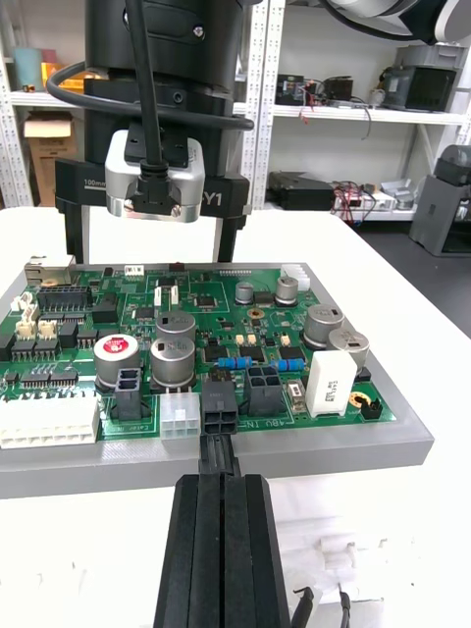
Guess how far the point at column 451, row 260 is from the lens.
[a] 232.0 cm [b] 902.4 cm [c] 457.6 cm
Answer: [a] 232.0 cm
For the black two-row socket near column 218, row 404 and the point at column 401, row 89, which is farther from the camera?
[a] the black two-row socket near column 218, row 404 [b] the point at column 401, row 89
Answer: [b] the point at column 401, row 89
From this vantage point, how far off is the white connector near column 179, row 425?
[a] 3.4 cm [b] 6.8 cm [c] 13.6 cm
Answer: [c] 13.6 cm
Is it the point at column 125, row 269 or the point at column 70, row 136 that's farther from the camera?
[a] the point at column 70, row 136 [b] the point at column 125, row 269
Answer: [a] the point at column 70, row 136
Which is farther away in this picture, the point at column 203, row 328 or the point at column 258, row 426?
[a] the point at column 203, row 328 [b] the point at column 258, row 426
Answer: [a] the point at column 203, row 328
The point at column 410, row 611 is how far from the camera?
[a] 36.4 cm [b] 22.5 cm [c] 13.9 cm
Answer: [b] 22.5 cm
